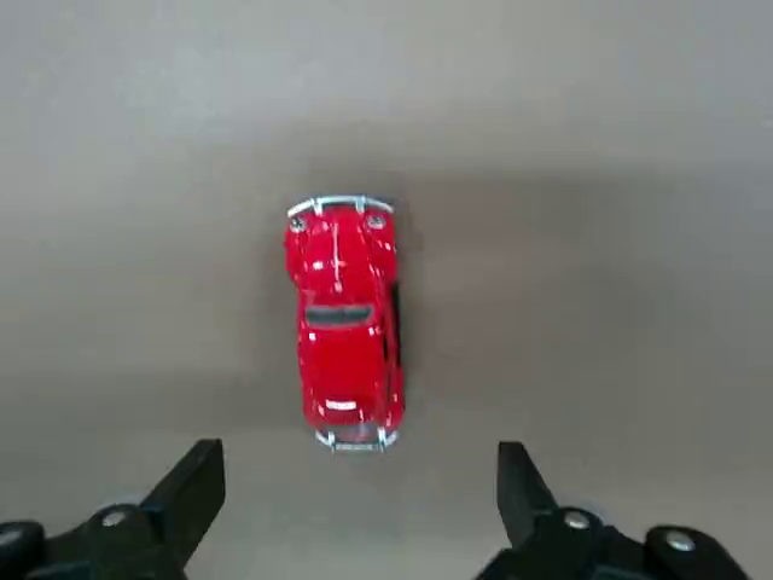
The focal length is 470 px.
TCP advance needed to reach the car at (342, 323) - 30 millimeters
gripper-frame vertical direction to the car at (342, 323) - Up
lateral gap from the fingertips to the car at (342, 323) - Left 10 millimeters
